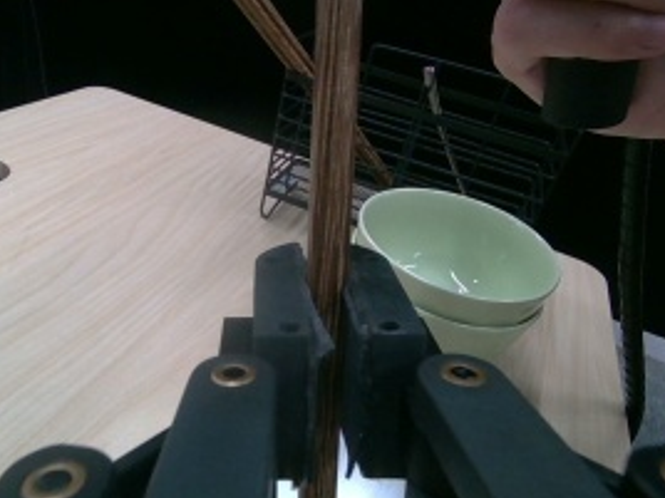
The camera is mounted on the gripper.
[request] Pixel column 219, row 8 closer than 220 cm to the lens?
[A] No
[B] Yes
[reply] B
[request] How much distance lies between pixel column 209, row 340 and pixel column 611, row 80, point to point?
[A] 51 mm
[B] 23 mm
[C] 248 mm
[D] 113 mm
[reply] C
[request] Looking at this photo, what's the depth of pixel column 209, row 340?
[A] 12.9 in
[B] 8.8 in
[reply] A
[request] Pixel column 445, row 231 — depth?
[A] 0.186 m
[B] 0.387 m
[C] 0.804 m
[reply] B
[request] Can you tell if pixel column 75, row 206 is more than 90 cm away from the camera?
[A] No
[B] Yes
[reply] A
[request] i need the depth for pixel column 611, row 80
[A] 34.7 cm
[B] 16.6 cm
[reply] B
